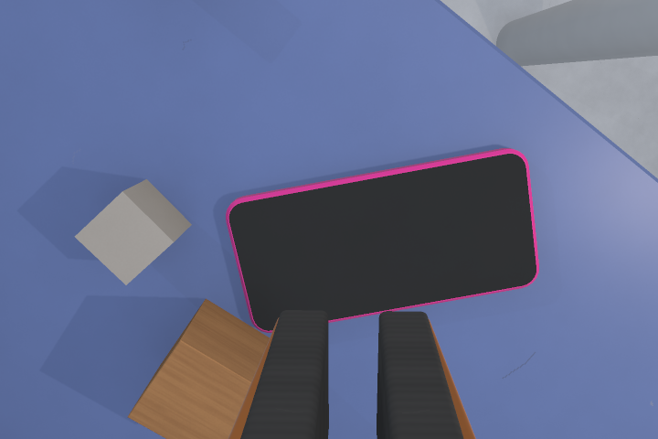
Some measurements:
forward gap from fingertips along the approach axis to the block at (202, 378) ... 12.8 centimeters
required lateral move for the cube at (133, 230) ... left
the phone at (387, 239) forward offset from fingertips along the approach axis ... 17.1 centimeters
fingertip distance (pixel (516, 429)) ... 24.8 centimeters
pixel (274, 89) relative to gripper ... 3.9 centimeters left; 4.8 centimeters up; 17.9 centimeters forward
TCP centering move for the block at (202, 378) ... 6.9 centimeters left; 7.8 centimeters down
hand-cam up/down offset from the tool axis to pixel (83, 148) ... 2.0 centimeters up
